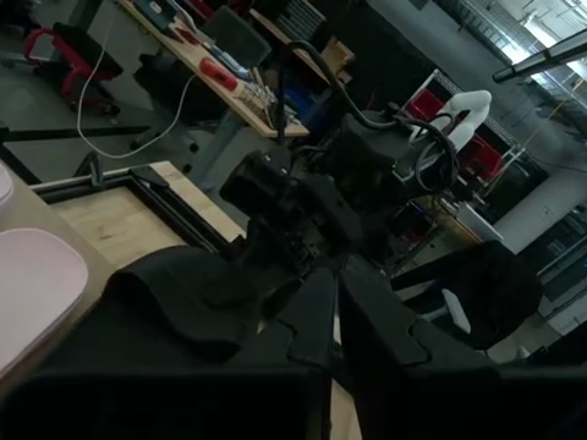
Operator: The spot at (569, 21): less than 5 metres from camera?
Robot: yes
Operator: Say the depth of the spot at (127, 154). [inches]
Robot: 97.8
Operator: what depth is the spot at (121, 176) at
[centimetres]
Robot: 71.7
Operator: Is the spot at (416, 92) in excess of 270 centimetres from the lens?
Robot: yes
